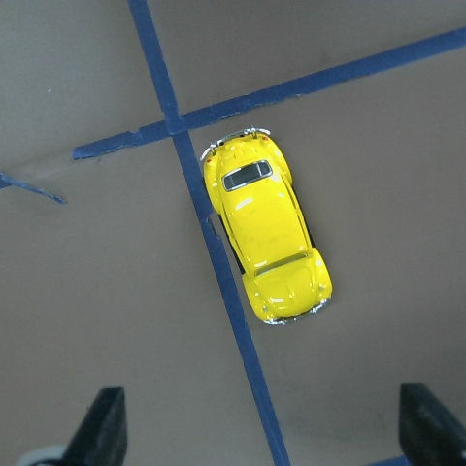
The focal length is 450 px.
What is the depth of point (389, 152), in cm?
26.4
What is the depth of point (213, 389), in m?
0.288
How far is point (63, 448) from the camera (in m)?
0.296
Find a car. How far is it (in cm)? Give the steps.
Position in the image: (247, 174)
Opposite edges: (230, 134), (300, 317)
Size in the image = √((300 − 230)² + (317 − 134)²) = 196 px
True size ≈ 11.3 cm
Depth = focal length × true size / size in the image = 450 × 11.3 / 196 = 25.9 cm
